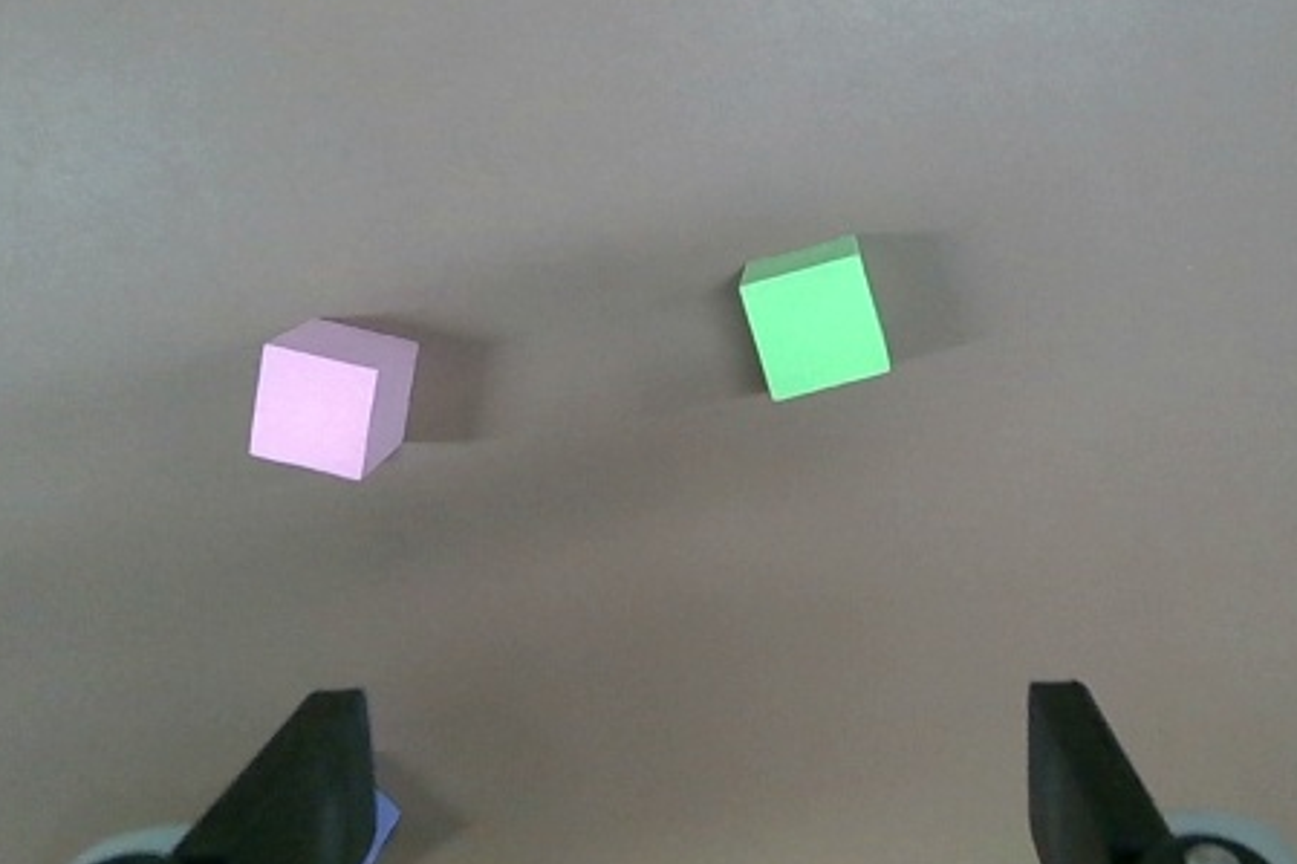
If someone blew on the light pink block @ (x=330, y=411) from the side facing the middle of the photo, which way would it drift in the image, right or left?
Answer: Left
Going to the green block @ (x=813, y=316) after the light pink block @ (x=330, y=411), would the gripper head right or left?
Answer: Right
